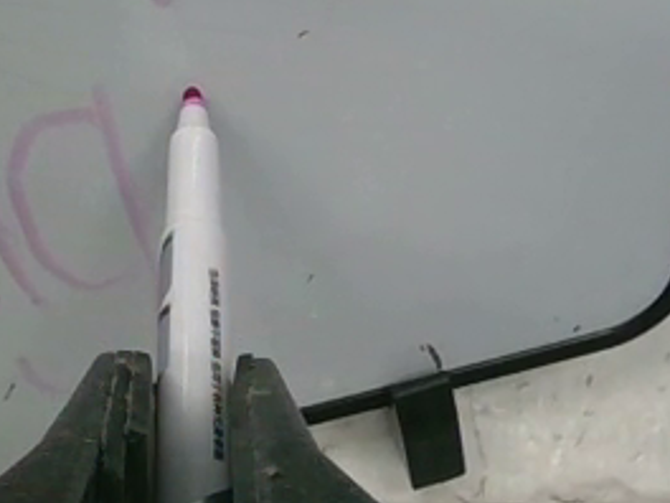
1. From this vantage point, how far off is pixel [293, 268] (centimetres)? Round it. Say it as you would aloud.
twenty-one centimetres
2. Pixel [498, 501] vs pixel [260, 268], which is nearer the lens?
pixel [260, 268]
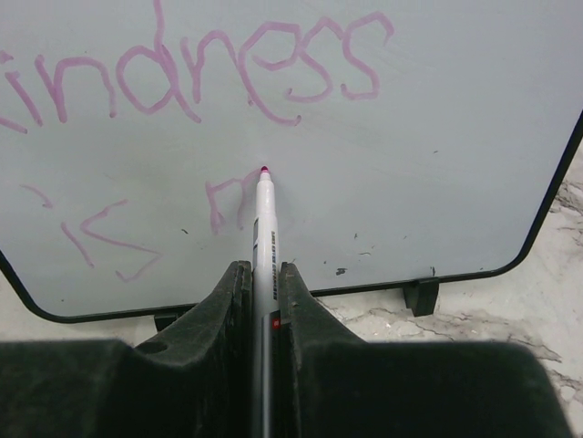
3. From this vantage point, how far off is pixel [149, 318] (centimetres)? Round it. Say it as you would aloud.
twenty-six centimetres
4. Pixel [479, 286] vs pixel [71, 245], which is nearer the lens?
pixel [71, 245]
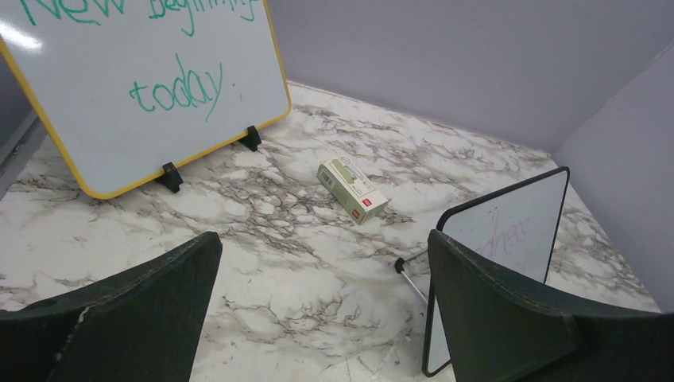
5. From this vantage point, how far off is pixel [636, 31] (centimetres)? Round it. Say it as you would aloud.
seventy-four centimetres
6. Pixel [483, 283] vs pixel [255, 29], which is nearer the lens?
pixel [483, 283]
